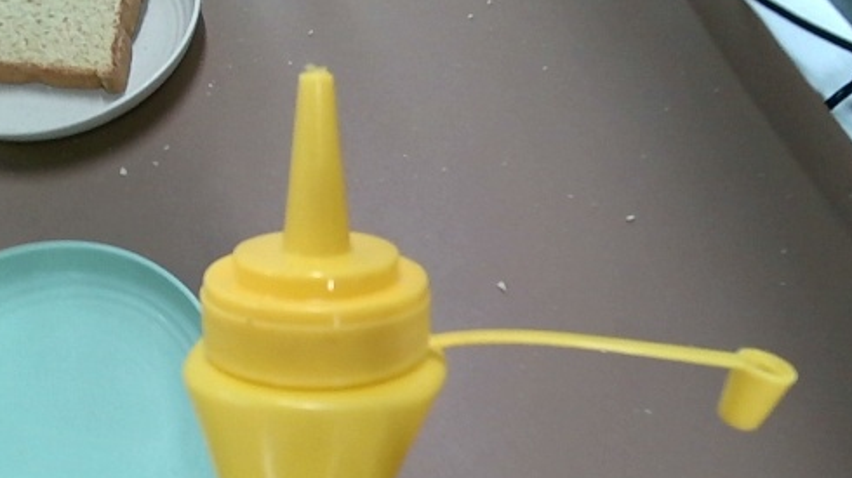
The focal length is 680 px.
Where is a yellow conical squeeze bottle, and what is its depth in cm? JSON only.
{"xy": [313, 376], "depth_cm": 9.9}
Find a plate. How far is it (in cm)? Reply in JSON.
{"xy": [11, 477], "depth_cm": 32.8}
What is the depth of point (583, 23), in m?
0.444
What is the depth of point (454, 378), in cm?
34.7
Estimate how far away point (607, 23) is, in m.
0.443
